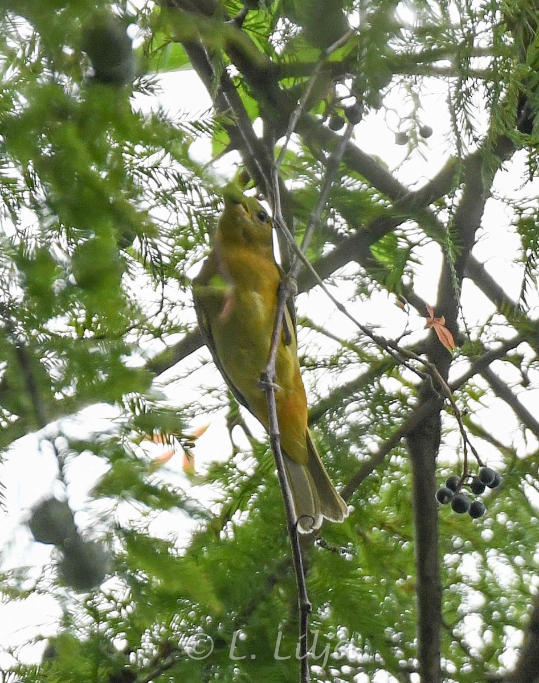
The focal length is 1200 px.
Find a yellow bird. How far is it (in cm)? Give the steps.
Position in the image: (248, 347)
Opposite edges: (225, 188), (316, 527)
Span in the image = √((316 − 225)² + (527 − 188)²) = 351 px
Physical span ≈ 19.5 cm
Distance = focal length × physical span / span in the image = 1200 × 19.5 / 351 = 66.7 cm
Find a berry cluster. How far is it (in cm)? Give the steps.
Position in the image: (474, 488)
Opposite edges: (440, 503), (501, 477)
Span in the image = √((501 − 440)² + (503 − 477)²) = 66 px
Physical span ≈ 3.2 cm
Distance = focal length × physical span / span in the image = 1200 × 3.2 / 66 = 58.2 cm
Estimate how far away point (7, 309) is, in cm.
41.4
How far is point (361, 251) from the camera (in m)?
0.556
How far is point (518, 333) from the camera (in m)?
0.622
